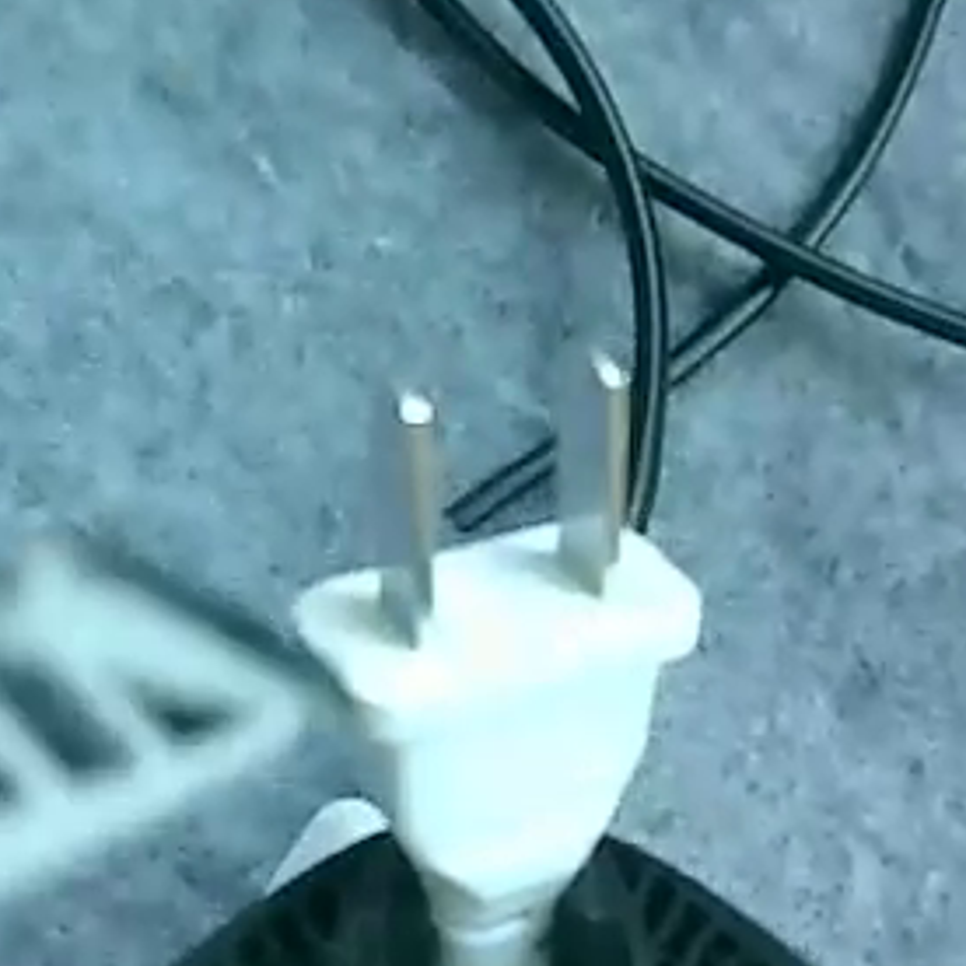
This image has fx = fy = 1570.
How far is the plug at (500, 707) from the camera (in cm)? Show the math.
True span ≈ 2.3 cm
Opposite edges: (363, 754), (694, 642)
Apparent span = √((694 - 363)² + (754 - 642)²) = 349 px
Distance = focal length · true span / apparent span = 1570 · 2.3 / 349 = 10.3 cm
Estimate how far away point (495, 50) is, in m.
0.17
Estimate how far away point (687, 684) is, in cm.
16.6
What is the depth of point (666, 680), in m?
0.17
